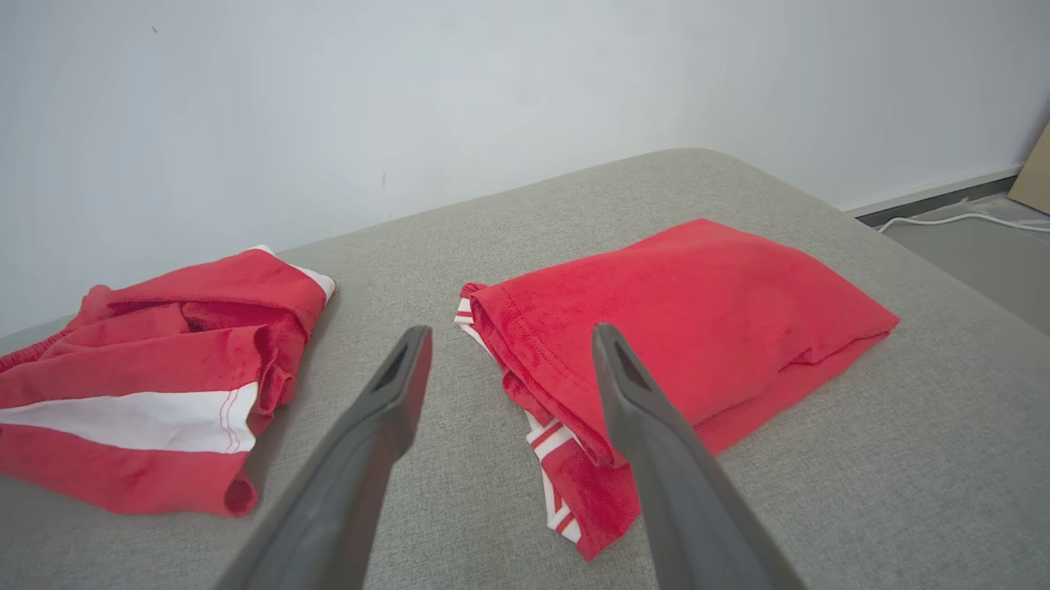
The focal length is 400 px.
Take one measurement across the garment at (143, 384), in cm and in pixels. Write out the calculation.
Actual span ≈ 15.1 cm
Edge pixels: (99, 504), (188, 267)
Apparent span = sqrt((188 - 99)^2 + (504 - 267)^2) = 253 px
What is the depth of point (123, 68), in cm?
44.9
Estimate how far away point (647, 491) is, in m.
0.073
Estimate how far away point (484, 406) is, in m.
0.229
